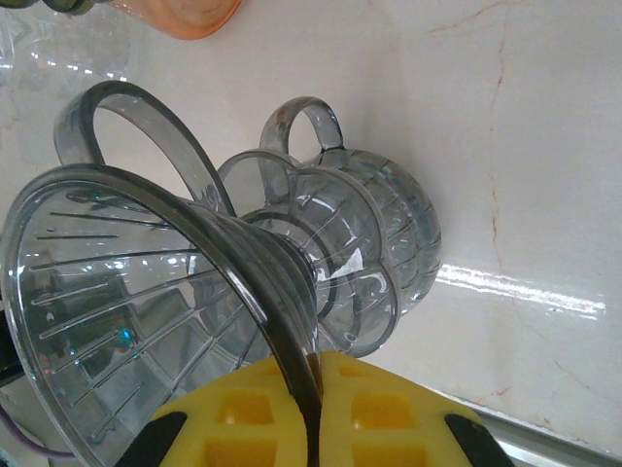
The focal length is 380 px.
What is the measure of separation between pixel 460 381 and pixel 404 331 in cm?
4.7

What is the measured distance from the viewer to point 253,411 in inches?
2.77

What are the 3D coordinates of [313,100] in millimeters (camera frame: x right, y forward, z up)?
(2, 190, 66)

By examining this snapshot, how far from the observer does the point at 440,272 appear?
23.2cm

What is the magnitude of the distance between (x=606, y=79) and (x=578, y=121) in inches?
0.76

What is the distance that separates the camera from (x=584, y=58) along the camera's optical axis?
172mm

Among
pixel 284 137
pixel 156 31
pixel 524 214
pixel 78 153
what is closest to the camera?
pixel 78 153

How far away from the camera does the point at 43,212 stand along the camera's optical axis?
0.099 m

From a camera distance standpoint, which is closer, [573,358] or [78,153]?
[78,153]

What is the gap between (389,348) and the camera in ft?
0.870

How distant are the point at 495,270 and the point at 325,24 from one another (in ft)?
0.567

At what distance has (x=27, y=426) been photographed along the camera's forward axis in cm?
64.8

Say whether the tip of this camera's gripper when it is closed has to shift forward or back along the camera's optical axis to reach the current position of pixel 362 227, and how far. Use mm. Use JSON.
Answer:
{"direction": "forward", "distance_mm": 52}

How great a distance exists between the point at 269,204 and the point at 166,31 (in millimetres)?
187

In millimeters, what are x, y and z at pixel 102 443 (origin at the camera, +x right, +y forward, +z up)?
(-68, 125, -69)

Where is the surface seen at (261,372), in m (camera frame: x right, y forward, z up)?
(-0.010, 0.078, -0.028)

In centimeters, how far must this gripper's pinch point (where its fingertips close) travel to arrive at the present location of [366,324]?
6.1

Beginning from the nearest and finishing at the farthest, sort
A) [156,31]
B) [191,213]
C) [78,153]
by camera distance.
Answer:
[191,213]
[78,153]
[156,31]

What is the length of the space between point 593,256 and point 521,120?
0.256 feet

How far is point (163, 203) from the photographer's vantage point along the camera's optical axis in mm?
70

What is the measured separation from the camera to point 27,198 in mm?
90

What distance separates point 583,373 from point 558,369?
0.012 m

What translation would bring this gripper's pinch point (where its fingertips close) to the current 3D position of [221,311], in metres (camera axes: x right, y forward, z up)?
(-0.034, 0.048, 0.005)

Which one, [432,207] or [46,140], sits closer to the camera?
[432,207]

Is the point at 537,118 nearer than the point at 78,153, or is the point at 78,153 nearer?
the point at 78,153

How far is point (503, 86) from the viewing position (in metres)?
0.189

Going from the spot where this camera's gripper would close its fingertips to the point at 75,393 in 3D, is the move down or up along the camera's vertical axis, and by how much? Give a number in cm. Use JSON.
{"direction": "down", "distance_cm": 1.9}
